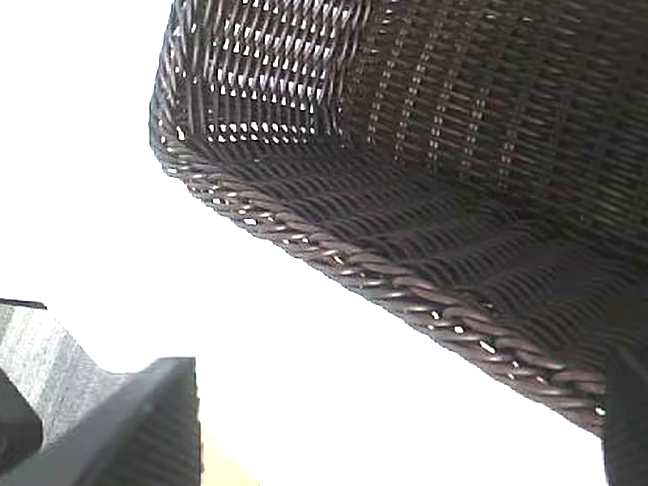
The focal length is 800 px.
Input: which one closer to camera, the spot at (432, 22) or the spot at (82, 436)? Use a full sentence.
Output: Comparing the spot at (432, 22) with the spot at (82, 436), the nearer to the camera is the spot at (82, 436).
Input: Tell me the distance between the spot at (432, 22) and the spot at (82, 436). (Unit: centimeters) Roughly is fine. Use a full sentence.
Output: Between the spot at (432, 22) and the spot at (82, 436), the distance is 34 centimetres.
